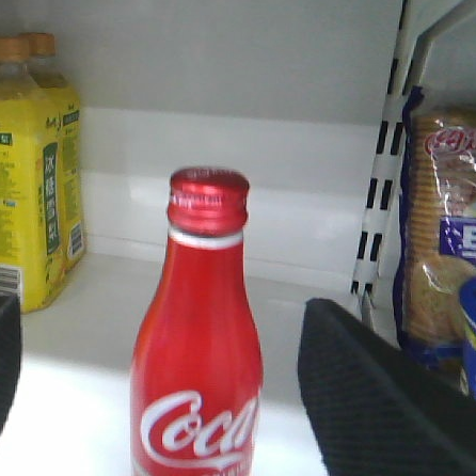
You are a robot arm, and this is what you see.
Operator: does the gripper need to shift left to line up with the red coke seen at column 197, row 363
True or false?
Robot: false
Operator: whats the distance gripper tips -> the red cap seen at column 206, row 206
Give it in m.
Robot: 0.061
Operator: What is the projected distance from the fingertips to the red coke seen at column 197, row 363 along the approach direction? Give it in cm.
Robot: 4.8
